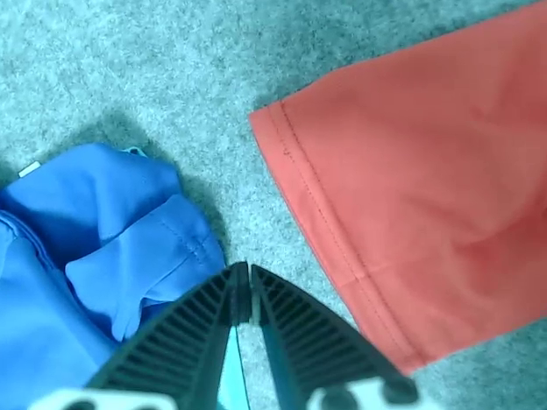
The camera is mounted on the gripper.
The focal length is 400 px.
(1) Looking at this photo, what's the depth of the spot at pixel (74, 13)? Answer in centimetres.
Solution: Around 17.9 cm.
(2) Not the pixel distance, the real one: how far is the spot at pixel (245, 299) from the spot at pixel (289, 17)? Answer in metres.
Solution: Around 0.131 m.
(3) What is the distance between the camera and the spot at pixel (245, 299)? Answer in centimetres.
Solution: Around 12.3 cm.
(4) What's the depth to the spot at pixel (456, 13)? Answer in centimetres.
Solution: Around 18.3 cm.
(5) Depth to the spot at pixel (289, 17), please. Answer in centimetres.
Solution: Around 18.4 cm.
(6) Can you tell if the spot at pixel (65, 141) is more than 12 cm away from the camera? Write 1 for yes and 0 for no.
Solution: 1
